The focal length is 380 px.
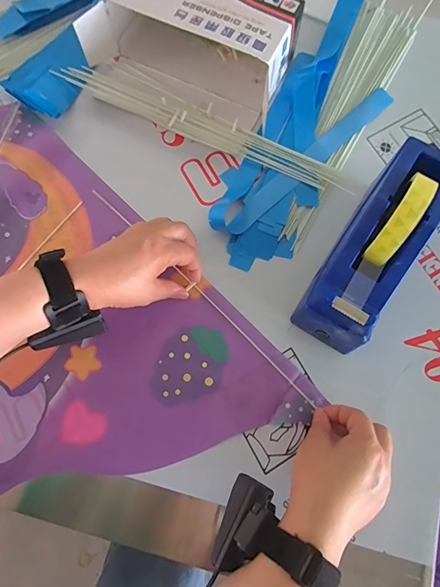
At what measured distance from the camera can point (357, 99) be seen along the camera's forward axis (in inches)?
19.43

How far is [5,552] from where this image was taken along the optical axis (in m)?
0.734

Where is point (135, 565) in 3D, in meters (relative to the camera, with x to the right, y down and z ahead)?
(-0.099, 0.317, 0.439)

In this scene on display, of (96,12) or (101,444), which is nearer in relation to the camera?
(101,444)

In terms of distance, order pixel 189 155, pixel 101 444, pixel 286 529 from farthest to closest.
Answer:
pixel 189 155, pixel 101 444, pixel 286 529

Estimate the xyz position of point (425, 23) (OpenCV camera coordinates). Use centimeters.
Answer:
(28.4, -37.5, 52.9)

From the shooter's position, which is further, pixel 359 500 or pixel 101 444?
pixel 101 444

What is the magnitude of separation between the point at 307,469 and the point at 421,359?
185 millimetres

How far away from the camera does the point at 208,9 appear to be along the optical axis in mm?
436

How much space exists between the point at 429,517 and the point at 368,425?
0.411 ft

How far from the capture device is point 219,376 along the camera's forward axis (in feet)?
1.314

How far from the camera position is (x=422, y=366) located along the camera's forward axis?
0.404 m

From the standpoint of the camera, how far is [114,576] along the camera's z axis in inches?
16.76

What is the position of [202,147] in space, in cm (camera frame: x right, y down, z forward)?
(-2.2, -18.2, 47.6)

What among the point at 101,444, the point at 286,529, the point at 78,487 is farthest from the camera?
the point at 78,487

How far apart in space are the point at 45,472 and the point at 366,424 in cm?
31.1

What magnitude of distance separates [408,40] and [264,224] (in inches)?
13.61

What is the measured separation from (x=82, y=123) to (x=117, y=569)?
544 mm

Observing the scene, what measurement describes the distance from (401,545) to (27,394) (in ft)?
1.302

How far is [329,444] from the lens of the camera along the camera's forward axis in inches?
12.89

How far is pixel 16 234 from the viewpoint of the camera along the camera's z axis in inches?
17.43

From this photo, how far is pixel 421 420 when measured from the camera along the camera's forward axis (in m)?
0.387

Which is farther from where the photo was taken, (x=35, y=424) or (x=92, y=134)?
(x=92, y=134)
